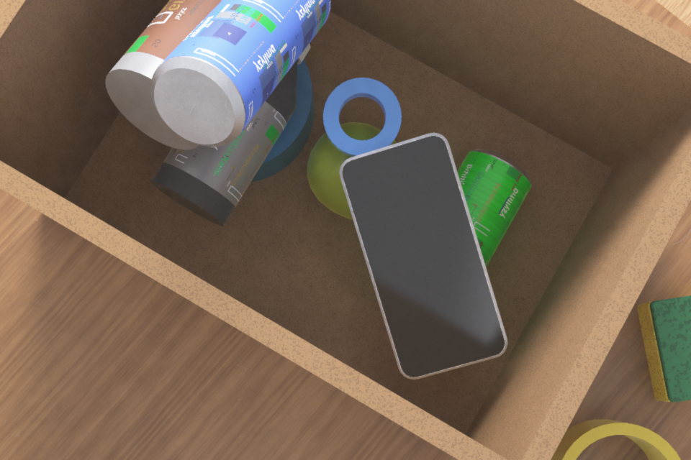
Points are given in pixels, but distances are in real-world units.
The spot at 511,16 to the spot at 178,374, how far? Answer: 35.6 cm
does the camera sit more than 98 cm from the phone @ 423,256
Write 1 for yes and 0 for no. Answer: 0
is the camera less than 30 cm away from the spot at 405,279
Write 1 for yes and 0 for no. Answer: 0
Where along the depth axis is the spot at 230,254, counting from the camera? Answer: 70.5 cm
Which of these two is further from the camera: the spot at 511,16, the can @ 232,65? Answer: the spot at 511,16
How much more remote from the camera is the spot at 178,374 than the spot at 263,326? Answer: 21.4 cm
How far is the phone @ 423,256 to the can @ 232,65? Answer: 21.4 cm
